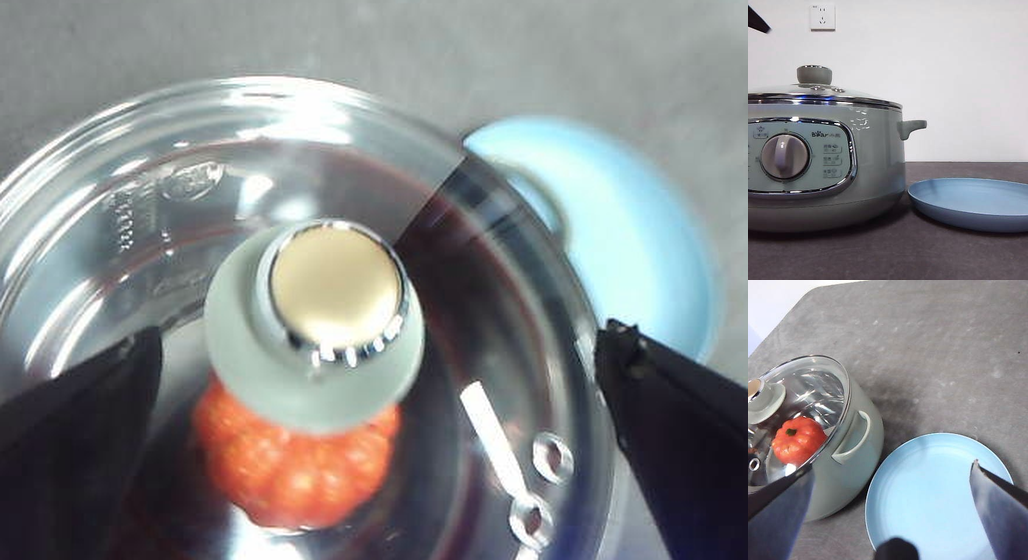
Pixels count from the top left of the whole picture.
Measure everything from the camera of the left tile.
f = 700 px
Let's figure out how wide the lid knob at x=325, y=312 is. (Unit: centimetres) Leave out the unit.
6.5
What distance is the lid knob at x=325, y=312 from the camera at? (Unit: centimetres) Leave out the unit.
20.0
